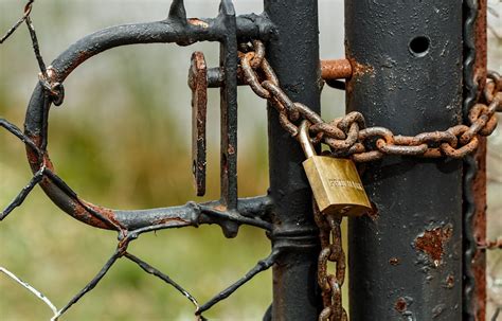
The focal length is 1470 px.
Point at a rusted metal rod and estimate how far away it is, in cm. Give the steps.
Position in the image: (325, 72)
Edges: (208, 78), (352, 68)
Span in the image = √((352 - 208)² + (78 - 68)²) = 144 px
Physical span ≈ 11.5 cm
Distance = focal length × physical span / span in the image = 1470 × 11.5 / 144 = 117.4 cm
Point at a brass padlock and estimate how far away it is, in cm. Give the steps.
Position in the image: (333, 180)
Edges: (299, 132), (358, 215)
Span in the image = √((358 - 299)² + (215 - 132)²) = 102 px
Physical span ≈ 7.7 cm
Distance = focal length × physical span / span in the image = 1470 × 7.7 / 102 = 111.0 cm
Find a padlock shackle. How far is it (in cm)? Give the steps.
Position in the image: (305, 139)
Edges: (302, 122), (309, 157)
Span in the image = √((309 - 302)² + (157 - 122)²) = 36 px
Physical span ≈ 2.7 cm
Distance = focal length × physical span / span in the image = 1470 × 2.7 / 36 = 110.3 cm
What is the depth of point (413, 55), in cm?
115.1
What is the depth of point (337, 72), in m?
1.175
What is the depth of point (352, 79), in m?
1.176
